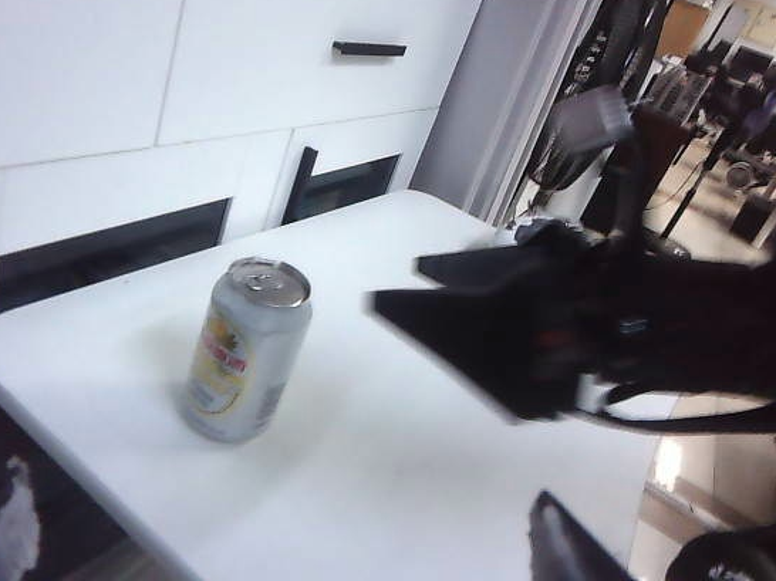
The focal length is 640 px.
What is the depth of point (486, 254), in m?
0.349
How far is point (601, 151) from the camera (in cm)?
26.2
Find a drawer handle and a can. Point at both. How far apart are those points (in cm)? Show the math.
Drawer handle: at (344, 47), depth ≈ 69.9 cm
Can: at (259, 314), depth ≈ 38.7 cm
Difference across the image ≈ 26.1 cm
Depth difference = 69.9 - 38.7 = 31.2 cm
Total distance = √(difference across the image² + depth difference²) = √(26.1² + 31.2²) = 40.7 cm
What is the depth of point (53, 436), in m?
0.402
